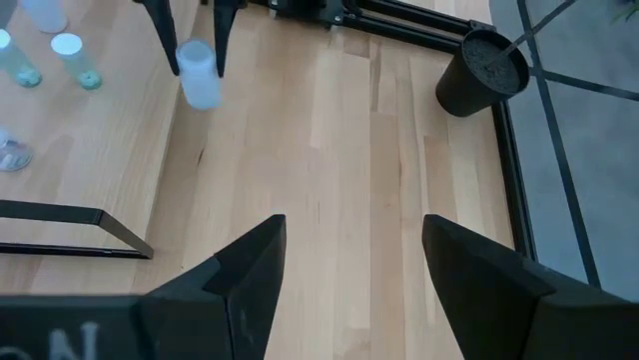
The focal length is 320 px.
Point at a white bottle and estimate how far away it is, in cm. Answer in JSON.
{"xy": [196, 54], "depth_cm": 26.2}
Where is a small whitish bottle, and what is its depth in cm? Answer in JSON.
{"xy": [16, 154], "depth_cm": 31.2}
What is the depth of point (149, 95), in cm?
38.5
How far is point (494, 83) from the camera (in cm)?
49.4
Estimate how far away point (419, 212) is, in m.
0.480
